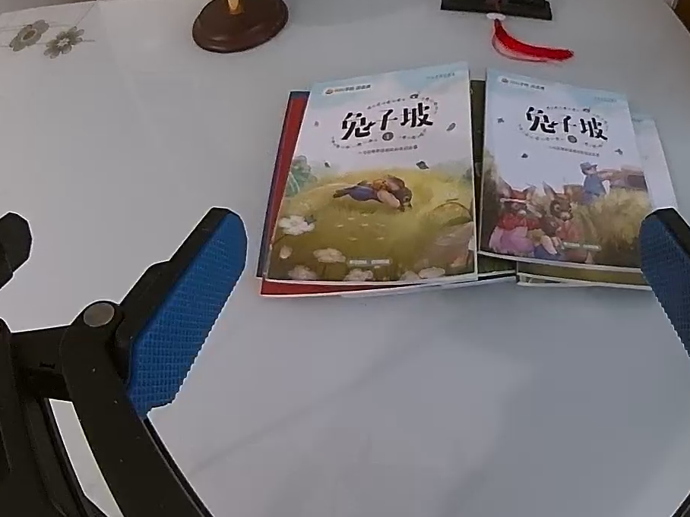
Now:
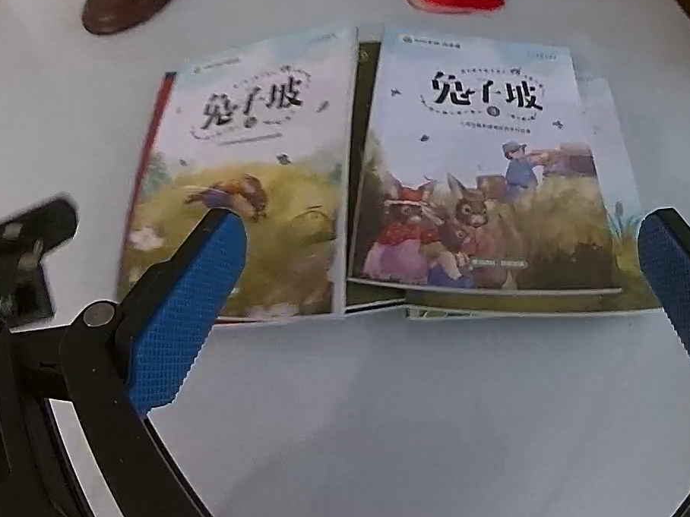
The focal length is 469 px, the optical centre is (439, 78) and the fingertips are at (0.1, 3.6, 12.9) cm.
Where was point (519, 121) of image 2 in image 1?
[591, 147]
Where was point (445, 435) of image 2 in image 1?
[542, 373]
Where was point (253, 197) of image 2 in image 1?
[398, 193]
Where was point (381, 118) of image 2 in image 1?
[492, 139]
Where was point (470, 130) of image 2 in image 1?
[556, 152]
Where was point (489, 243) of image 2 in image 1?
[574, 232]
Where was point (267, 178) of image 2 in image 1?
[409, 179]
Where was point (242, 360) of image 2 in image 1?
[393, 313]
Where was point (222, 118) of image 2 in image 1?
[360, 131]
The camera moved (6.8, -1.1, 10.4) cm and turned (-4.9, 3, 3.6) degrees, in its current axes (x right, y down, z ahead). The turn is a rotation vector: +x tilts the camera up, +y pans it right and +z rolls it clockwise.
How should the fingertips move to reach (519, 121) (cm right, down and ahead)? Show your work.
Match in image 1: (591, 147)
Lens distortion: too large to triangulate
Depth by eye ≈ 34.7 cm
Right of the camera = (x − centre x) × depth ÷ focal length = (519 − 439) × 34.7 ÷ 469 = 5.9 cm
Down from the camera = (y − centre y) × depth ÷ focal length = (121 − 78) × 34.7 ÷ 469 = 3.2 cm
From the fingertips = (right, down, depth) − fingertips = (5.9, 3.2, 34.7) − (0.1, 3.6, 12.9) = (5.8, -0.4, 21.8) cm
Between the fingers? no
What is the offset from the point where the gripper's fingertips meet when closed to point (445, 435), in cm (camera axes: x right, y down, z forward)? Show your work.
Match in image 1: (542, 373)
Lens distortion: too large to triangulate
Depth by eye ≈ 21.0 cm
Right of the camera ≈ 0.4 cm
Down from the camera ≈ 20.3 cm
From the fingertips = (right, down, depth) − fingertips = (0.4, 20.3, 21.0) − (0.1, 3.6, 12.9) = (0.3, 16.7, 8.1) cm
Between the fingers? no
